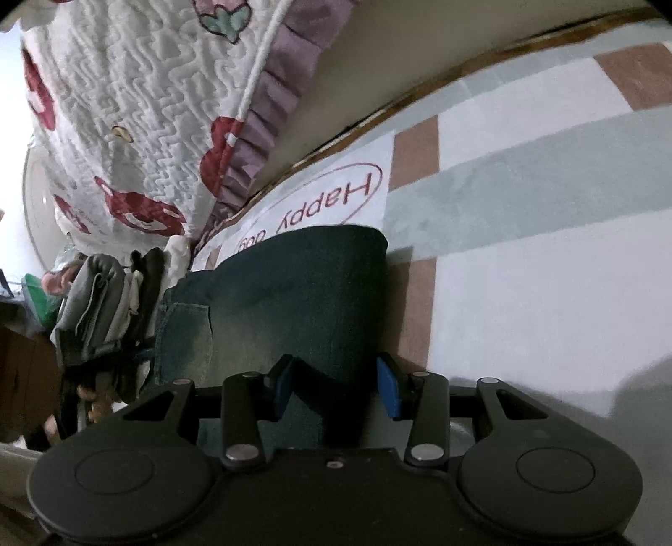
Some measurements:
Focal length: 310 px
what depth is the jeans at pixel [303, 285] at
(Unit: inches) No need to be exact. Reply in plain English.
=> Along the camera's viewing axis, the jeans at pixel [303, 285] is 7 in out.
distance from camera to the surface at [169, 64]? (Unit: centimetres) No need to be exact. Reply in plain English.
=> Relative to the camera, the surface at [169, 64] sits at a depth of 23 cm.
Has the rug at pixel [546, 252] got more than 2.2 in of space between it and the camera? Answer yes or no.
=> Yes
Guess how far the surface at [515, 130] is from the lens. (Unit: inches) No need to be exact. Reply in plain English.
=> The surface at [515, 130] appears at a camera distance of 6 in.
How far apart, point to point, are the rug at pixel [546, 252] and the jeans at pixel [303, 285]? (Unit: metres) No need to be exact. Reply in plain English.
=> A straight line from the rug at pixel [546, 252] to the jeans at pixel [303, 285] would be 0.12 m long.
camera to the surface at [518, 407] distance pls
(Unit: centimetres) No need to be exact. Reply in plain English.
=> Seen from the camera, the surface at [518, 407] lies at a depth of 8 cm.
